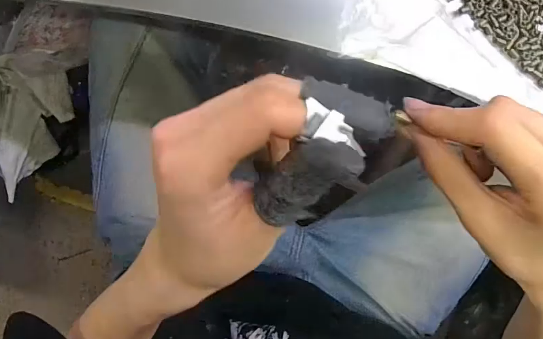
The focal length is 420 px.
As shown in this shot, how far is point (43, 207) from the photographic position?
111.9 cm

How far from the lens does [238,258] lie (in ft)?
0.654

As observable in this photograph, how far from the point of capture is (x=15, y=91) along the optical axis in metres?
0.572

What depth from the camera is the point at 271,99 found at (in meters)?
0.160

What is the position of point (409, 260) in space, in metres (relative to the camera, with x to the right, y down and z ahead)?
(0.170, 0.114, 0.493)

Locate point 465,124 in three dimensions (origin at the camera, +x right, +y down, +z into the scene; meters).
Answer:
(0.083, -0.021, 0.166)

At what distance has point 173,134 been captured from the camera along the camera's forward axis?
0.574 ft

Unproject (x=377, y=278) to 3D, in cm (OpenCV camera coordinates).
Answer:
(12.7, 13.3, 48.5)

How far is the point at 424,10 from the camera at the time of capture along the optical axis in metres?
0.276

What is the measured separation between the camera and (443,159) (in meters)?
0.192

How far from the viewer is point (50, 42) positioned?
58.6 cm

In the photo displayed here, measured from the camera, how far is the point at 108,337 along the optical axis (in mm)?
290
